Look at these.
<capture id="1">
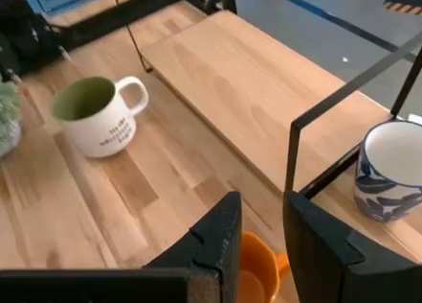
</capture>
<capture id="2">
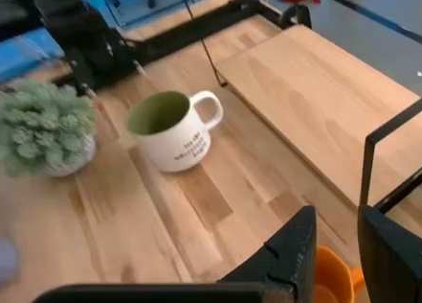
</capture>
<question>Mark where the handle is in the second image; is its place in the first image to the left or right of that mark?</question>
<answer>left</answer>
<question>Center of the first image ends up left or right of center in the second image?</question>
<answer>right</answer>
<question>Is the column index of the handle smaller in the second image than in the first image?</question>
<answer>no</answer>
